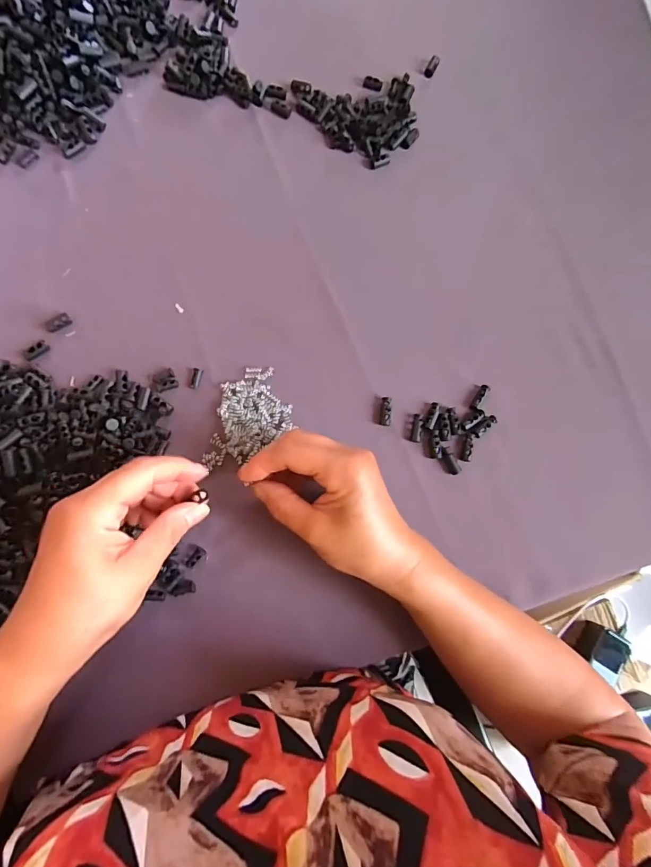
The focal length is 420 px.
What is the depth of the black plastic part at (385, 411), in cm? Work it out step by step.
Endpoints: (386, 396), (383, 426)
Physical size ≈ 2.6 cm
Size in pixels = √((386 − 383)² + (426 − 396)²) = 30 px
Distance from the camera = focal length × physical size ÷ size in pixels = 420 × 2.6 ÷ 30 = 36.4 cm
